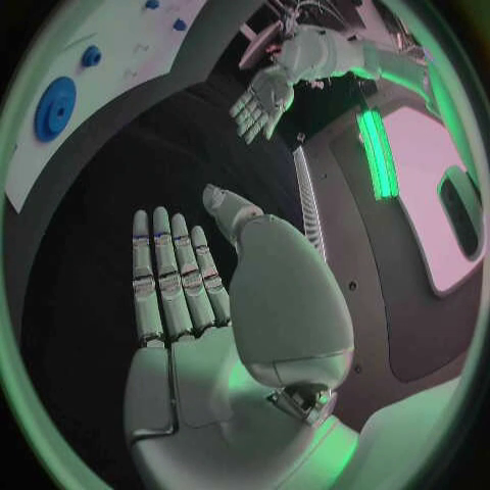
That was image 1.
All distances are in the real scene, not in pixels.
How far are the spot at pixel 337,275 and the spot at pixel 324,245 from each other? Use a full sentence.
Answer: From the spot at pixel 337,275 to the spot at pixel 324,245 it is 0.32 meters.
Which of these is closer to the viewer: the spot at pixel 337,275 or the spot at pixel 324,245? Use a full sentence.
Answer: Between the spot at pixel 324,245 and the spot at pixel 337,275, the nearer to the camera turns out to be the spot at pixel 337,275.
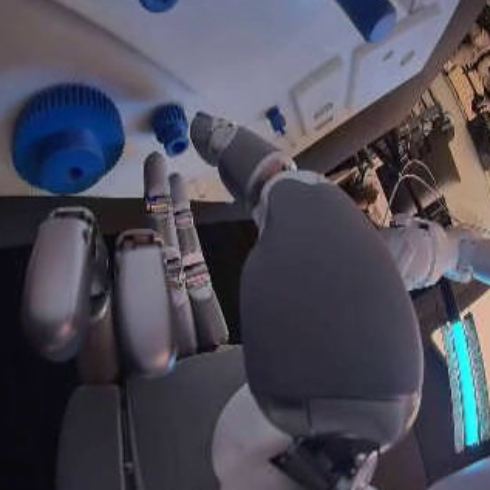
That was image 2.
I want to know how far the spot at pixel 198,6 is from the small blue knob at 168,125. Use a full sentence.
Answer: As the crow flies, the spot at pixel 198,6 to the small blue knob at 168,125 is 0.06 meters.
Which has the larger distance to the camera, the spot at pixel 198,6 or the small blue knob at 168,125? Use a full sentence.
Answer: Comparing how far the spot at pixel 198,6 and the small blue knob at 168,125 are from the camera, the farther is the small blue knob at 168,125.
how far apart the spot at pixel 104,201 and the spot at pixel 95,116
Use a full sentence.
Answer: In the real scene, the spot at pixel 104,201 and the spot at pixel 95,116 are separated by 0.11 meters, point to point.
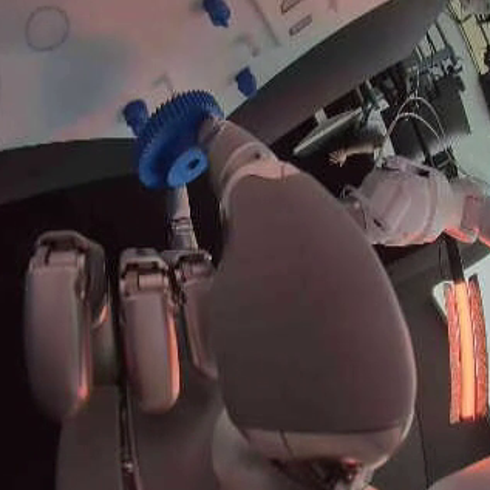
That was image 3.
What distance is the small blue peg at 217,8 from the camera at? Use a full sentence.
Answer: In this image, the depth of the small blue peg at 217,8 is roughly 0.10 meters.
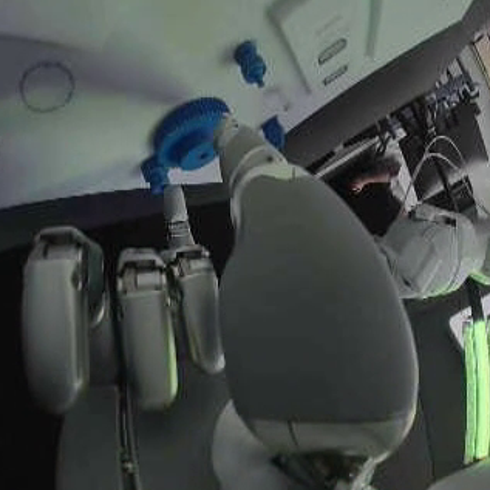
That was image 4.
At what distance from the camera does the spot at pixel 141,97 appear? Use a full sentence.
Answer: The distance from the camera to the spot at pixel 141,97 is 0.09 meters.
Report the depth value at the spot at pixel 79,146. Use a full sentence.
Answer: From the lens, the spot at pixel 79,146 is about 0.09 meters away.
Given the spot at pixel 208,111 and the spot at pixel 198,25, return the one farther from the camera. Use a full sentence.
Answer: Given the spot at pixel 208,111 and the spot at pixel 198,25, the farther one from the lens is the spot at pixel 208,111.
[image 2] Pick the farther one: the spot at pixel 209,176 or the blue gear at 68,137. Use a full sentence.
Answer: Between the spot at pixel 209,176 and the blue gear at 68,137, the greater distance from the camera belongs to the spot at pixel 209,176.
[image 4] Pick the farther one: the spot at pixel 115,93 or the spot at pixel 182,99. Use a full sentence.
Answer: For the spot at pixel 115,93 versus the spot at pixel 182,99, the deeper object is the spot at pixel 182,99.
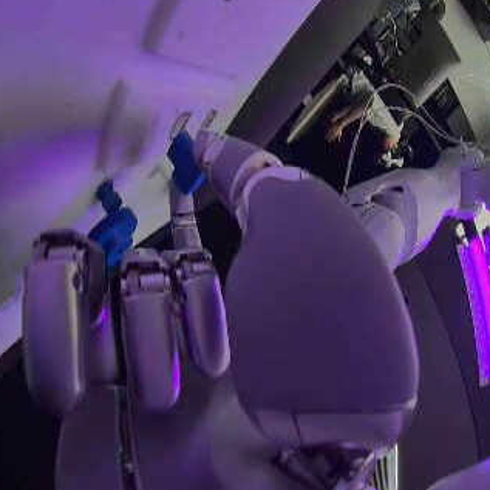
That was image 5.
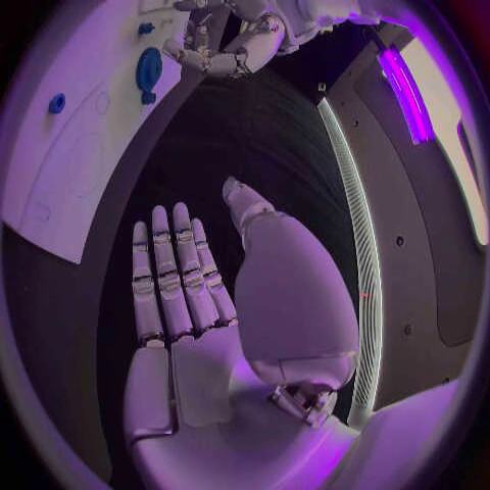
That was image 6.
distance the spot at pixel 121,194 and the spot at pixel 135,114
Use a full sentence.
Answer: The straight-line distance between the spot at pixel 121,194 and the spot at pixel 135,114 is 0.13 meters.
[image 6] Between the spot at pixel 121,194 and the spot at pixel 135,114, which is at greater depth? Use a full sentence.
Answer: From the camera's viewpoint, the farther of the spot at pixel 121,194 and the spot at pixel 135,114 is the spot at pixel 121,194.
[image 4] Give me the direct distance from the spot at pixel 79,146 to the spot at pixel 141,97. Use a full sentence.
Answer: The distance of the spot at pixel 79,146 from the spot at pixel 141,97 is about 0.05 meters.
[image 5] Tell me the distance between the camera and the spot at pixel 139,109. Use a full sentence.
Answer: From the lens, the spot at pixel 139,109 is about 0.10 meters away.
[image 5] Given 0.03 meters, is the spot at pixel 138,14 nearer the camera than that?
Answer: No
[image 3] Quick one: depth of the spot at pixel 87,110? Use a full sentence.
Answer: The distance from the camera to the spot at pixel 87,110 comes out to 0.12 meters.
